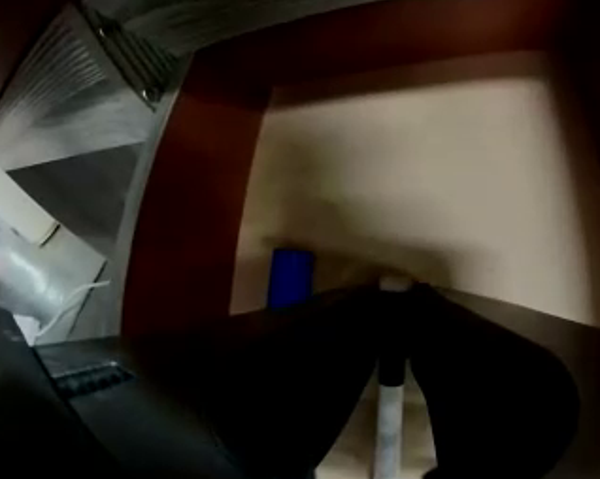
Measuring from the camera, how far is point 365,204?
0.123m

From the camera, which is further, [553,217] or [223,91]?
[223,91]

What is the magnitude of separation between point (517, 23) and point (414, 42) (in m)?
0.049

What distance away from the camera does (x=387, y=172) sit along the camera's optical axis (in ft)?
0.390

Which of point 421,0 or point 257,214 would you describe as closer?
point 421,0

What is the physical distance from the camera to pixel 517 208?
0.088 m

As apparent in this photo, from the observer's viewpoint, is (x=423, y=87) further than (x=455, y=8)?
Yes

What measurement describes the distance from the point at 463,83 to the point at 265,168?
0.112m

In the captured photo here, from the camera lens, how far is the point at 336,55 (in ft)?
0.403

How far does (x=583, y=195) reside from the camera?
0.074 metres

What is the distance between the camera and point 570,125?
0.246 ft

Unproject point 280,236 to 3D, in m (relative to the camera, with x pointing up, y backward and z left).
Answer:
(0.001, -0.145, 0.009)

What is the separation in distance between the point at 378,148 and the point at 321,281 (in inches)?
2.56

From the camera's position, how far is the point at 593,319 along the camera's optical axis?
71mm

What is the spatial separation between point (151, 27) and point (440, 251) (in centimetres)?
14.6

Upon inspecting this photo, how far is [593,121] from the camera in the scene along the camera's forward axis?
67 millimetres

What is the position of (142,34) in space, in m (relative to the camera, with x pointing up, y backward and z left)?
(0.078, -0.101, 0.073)

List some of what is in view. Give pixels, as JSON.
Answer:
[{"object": "white pen", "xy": [387, 436]}]
